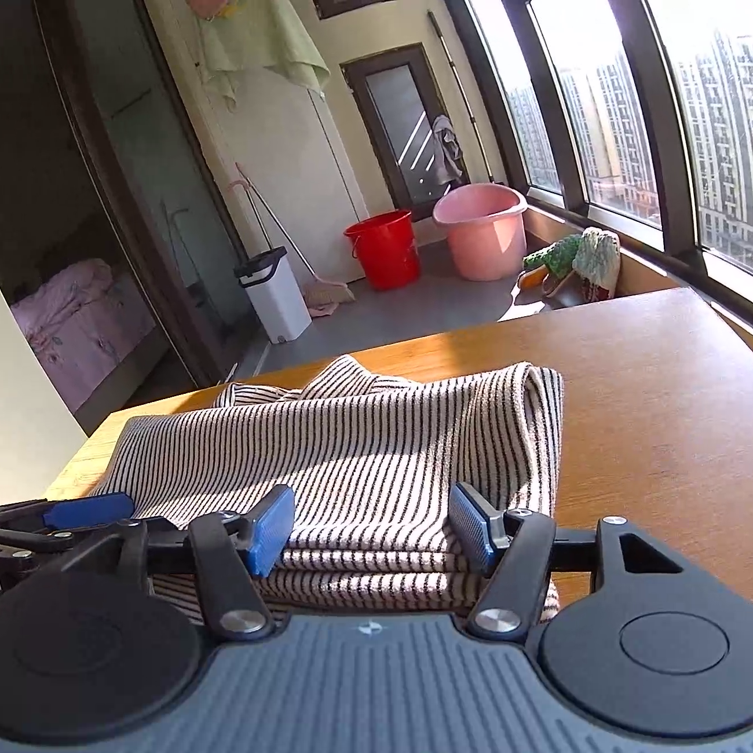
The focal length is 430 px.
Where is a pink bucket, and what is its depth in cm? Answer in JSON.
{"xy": [466, 223], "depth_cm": 162.0}
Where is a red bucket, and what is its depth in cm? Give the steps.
Location: (382, 241)
Edge pixels: (359, 259), (415, 244)
Size in pixels = sqrt((415 - 359)**2 + (259 - 244)**2) = 58 px
True size ~ 28.0 cm
Depth = focal length * true size / size in pixels = 430 * 28.0 / 58 = 207.6 cm
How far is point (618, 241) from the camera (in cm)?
109.4
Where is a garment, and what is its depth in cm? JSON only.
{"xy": [256, 35], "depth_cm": 136.7}
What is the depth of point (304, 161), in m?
1.988
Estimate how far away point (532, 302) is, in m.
1.444
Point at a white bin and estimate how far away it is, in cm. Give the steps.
Location: (266, 278)
Edge pixels: (257, 255), (295, 339)
Size in pixels = sqrt((295 - 257)**2 + (339 - 255)**2) = 92 px
True size ~ 40.9 cm
Depth = focal length * true size / size in pixels = 430 * 40.9 / 92 = 191.2 cm
